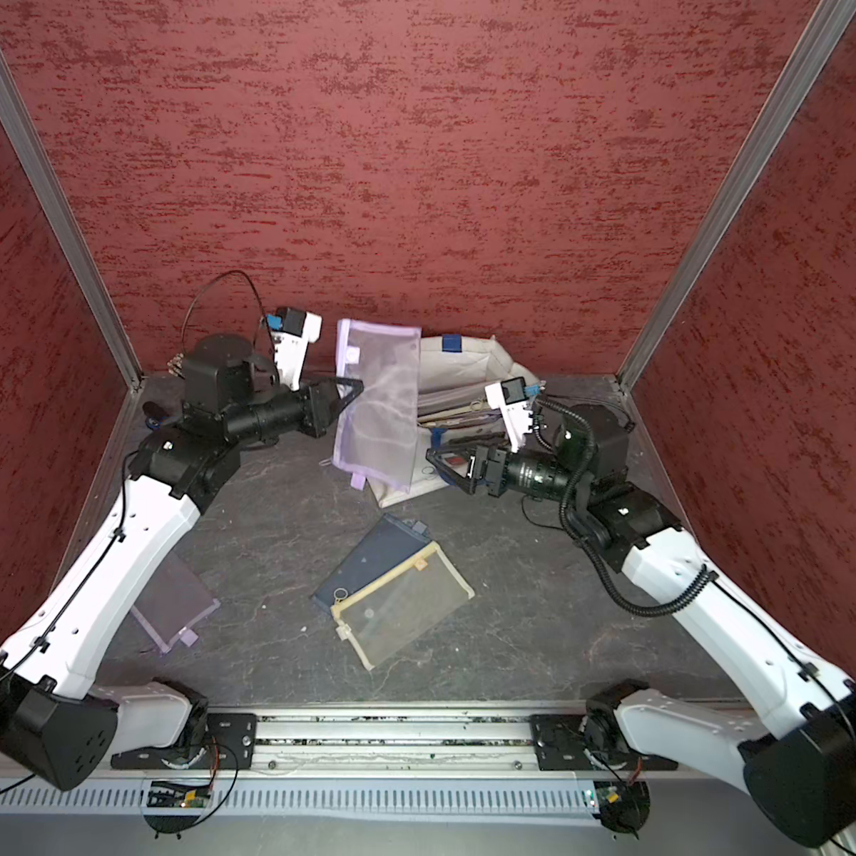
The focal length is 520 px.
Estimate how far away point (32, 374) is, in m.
0.884
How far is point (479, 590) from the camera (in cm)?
90.3
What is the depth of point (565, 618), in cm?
87.9
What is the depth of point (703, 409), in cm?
100.7
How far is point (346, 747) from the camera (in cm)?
76.0
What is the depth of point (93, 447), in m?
1.096
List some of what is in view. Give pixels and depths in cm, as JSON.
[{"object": "blue mesh pouch under stack", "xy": [391, 540], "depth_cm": 96.1}]
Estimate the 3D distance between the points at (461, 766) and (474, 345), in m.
0.692
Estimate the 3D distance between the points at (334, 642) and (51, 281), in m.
0.822
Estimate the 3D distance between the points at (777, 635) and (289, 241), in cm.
90.4
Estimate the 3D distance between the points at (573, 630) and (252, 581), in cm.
55.7
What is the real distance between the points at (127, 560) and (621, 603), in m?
0.462
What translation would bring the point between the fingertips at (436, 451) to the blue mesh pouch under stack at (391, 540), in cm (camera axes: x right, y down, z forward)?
-4.6, 17.9, 25.3
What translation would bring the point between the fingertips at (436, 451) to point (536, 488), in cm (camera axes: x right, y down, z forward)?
10.8, 4.1, -8.1
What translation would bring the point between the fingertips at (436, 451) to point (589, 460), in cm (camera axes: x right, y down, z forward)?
13.8, 0.2, -15.9
